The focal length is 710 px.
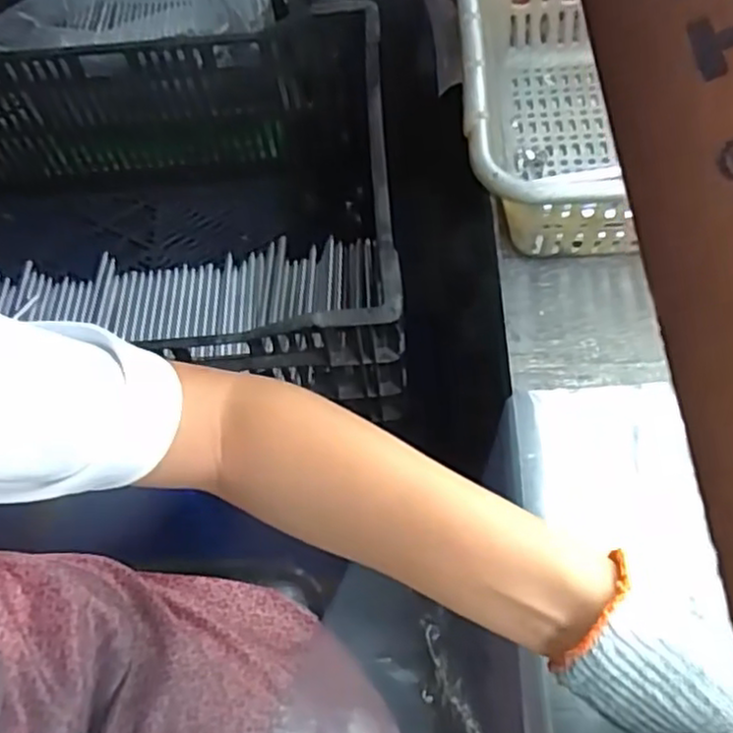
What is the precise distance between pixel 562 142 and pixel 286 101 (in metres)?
0.429

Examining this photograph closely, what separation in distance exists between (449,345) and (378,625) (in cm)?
71.5

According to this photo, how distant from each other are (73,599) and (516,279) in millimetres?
360

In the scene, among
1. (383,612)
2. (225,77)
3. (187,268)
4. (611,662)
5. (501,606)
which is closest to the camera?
(611,662)

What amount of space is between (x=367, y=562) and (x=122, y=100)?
71.5 cm

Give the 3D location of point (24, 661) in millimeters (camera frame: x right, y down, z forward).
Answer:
(-202, 175, 423)

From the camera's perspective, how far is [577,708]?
34.6 centimetres

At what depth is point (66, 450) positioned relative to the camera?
293 mm

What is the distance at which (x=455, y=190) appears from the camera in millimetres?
1413

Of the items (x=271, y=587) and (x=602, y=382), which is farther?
(x=271, y=587)

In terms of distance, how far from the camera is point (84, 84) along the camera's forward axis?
0.831 meters

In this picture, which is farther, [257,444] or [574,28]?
[574,28]

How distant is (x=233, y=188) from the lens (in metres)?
0.953

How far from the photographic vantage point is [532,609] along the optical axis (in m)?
0.275

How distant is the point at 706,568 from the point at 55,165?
2.845ft

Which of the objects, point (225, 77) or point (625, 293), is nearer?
point (625, 293)

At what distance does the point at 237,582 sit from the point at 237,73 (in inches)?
22.65

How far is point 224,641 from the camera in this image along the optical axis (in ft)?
1.688

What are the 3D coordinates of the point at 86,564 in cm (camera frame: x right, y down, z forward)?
(-20.3, 14.4, 52.0)

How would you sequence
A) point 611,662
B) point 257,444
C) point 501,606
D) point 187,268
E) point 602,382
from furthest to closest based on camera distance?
1. point 187,268
2. point 602,382
3. point 257,444
4. point 501,606
5. point 611,662

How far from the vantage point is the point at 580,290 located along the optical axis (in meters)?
0.472

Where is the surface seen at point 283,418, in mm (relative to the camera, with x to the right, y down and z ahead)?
(-38, 25, 336)

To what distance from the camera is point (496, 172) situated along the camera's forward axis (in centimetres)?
40.1
